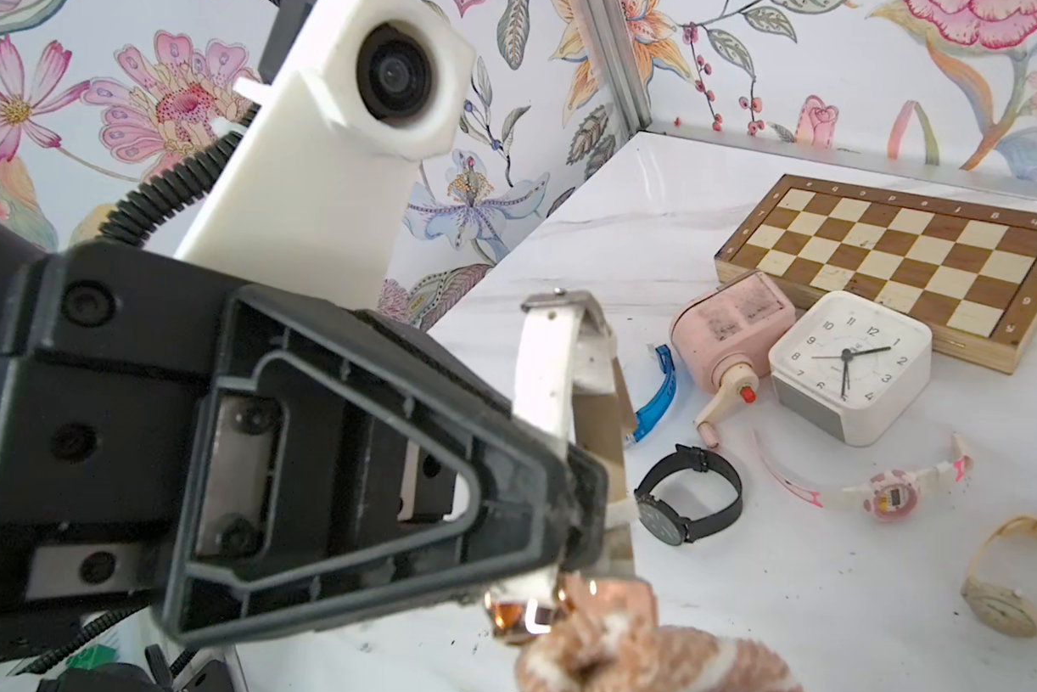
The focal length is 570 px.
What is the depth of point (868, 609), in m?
0.335
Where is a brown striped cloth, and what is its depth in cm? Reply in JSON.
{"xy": [613, 674], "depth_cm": 7.4}
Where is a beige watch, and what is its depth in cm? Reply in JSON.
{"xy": [1009, 614], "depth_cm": 29.6}
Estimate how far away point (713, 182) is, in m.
0.654
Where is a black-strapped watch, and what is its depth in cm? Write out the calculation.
Position in the image: (658, 519)
Edge pixels: (656, 464), (721, 529)
Span in pixels = sqrt((721 - 656)^2 + (529 - 464)^2) = 92 px
Physical span: about 6.6 cm
Distance = focal length * physical span / span in pixels = 570 * 6.6 / 92 = 40.9 cm
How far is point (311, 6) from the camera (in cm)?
12.2
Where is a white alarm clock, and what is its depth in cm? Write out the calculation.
Position in the image: (850, 362)
Edge pixels: (813, 422), (885, 307)
Span in pixels = sqrt((885 - 813)^2 + (422 - 307)^2) = 136 px
Physical span: about 9.4 cm
Distance = focal length * physical span / span in pixels = 570 * 9.4 / 136 = 39.4 cm
